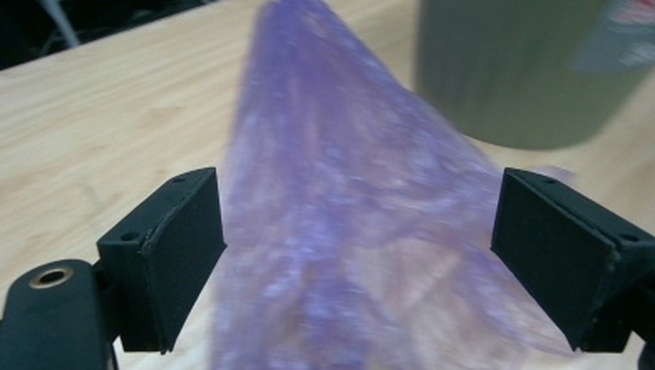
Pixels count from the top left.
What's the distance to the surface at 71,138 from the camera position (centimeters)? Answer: 28.8
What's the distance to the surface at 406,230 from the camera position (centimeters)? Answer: 22.1
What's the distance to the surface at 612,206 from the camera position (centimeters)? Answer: 23.0
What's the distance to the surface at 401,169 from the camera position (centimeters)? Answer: 25.5
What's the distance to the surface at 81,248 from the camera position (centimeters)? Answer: 21.7
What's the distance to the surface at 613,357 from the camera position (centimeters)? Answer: 17.0
